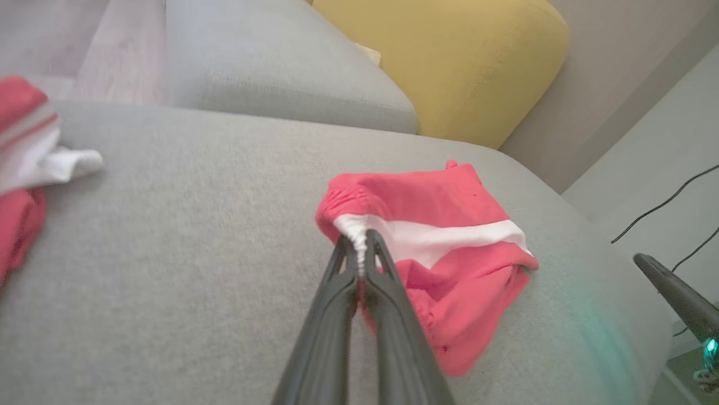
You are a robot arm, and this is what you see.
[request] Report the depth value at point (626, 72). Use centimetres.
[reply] About 65.6 cm.
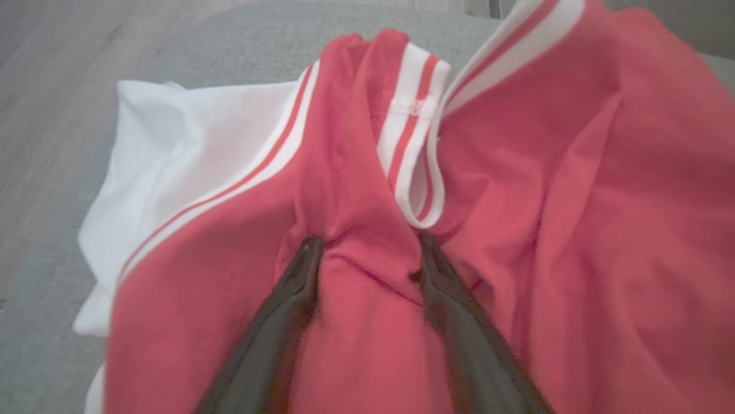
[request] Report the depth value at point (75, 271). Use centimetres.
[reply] About 11.2 cm.
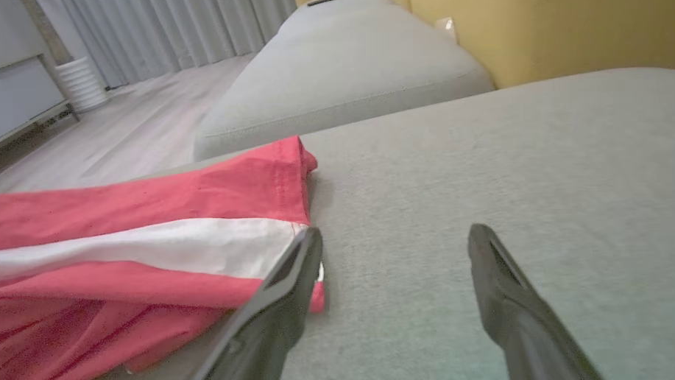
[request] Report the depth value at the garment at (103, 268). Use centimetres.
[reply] About 18.6 cm.
